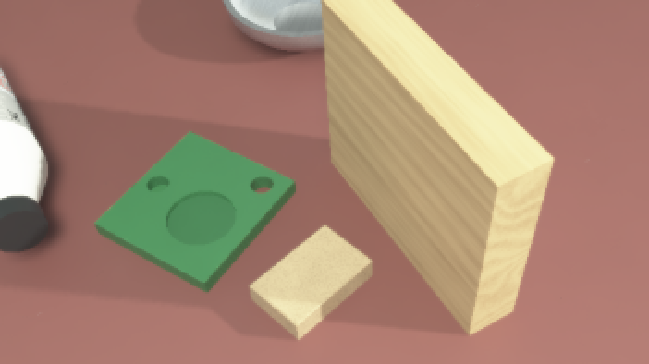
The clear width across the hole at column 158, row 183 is 1.3 centimeters.
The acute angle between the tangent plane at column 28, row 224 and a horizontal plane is 90°.
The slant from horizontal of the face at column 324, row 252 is 0°.
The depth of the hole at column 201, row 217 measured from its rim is 0.3 centimeters.
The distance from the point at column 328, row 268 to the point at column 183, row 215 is 9.6 centimeters.
